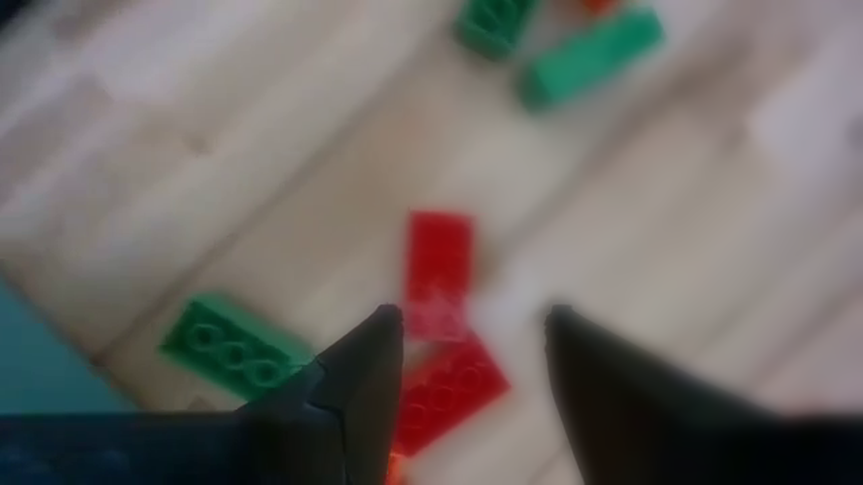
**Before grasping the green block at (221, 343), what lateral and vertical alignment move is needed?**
Left: 11.0 cm; down: 5.6 cm.

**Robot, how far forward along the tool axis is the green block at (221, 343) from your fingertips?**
7.9 cm.

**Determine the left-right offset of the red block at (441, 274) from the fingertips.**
Left: 0.7 cm.

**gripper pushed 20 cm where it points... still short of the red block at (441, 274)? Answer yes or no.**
No.

